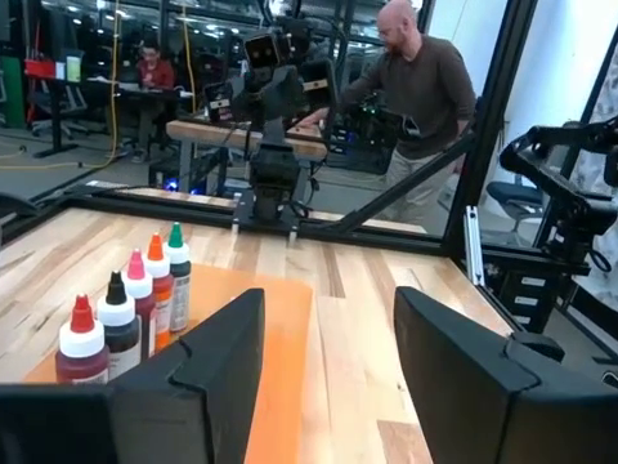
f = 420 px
**How far off is the spot at pixel column 249, row 98 from whoever took this picture?**
~0.56 metres

**is the camera less than 0.3 metres away from the spot at pixel column 505, row 31**
no

**Report the depth value at the spot at pixel column 4, row 177.**
~3.15 metres

**Which one is less deep in the scene, the spot at pixel column 470, row 241 or the spot at pixel column 32, row 71?**
the spot at pixel column 470, row 241

**Compute the depth of the spot at pixel column 143, row 65 in camera coordinates.**
~3.77 metres

**How much is the distance from the spot at pixel column 32, row 71 to the spot at pixel column 470, row 241?**
~4.55 metres

**What's the distance from my viewpoint to the spot at pixel column 498, row 191?**
~3.43 metres

**how far the spot at pixel column 498, row 191 from the spot at pixel column 249, row 98**
~3.30 metres

